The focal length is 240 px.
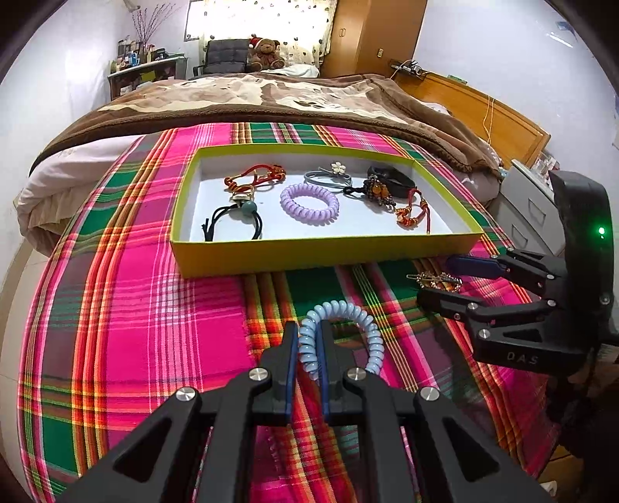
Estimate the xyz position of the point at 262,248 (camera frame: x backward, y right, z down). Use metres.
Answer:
(-0.138, -0.026, -0.010)

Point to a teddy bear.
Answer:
(266, 52)

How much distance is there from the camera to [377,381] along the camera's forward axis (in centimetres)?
7.3

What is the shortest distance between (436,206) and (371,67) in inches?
78.88

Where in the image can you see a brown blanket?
(271, 97)

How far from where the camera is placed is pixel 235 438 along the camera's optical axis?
0.048 meters

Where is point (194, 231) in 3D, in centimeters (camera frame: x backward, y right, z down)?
(-17.3, -8.9, -2.7)

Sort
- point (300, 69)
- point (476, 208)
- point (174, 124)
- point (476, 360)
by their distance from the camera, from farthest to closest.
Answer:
point (300, 69) > point (174, 124) > point (476, 208) > point (476, 360)

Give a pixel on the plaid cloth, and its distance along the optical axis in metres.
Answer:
(135, 310), 0.124 metres

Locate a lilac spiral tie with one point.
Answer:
(308, 202)

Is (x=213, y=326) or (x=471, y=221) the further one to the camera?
(x=471, y=221)

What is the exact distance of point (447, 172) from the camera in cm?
37.0

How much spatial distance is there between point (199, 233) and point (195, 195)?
0.051 m

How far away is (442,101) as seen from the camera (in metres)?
1.180

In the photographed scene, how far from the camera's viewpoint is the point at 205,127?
32.5 centimetres

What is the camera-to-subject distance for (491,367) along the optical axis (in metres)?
0.134

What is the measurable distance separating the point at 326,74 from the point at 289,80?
95.2 cm

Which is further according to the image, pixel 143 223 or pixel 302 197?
pixel 302 197

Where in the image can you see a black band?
(395,178)

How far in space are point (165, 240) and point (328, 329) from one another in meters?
0.144

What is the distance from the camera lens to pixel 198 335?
12.5 cm

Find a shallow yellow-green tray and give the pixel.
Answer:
(310, 254)

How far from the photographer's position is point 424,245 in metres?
0.179
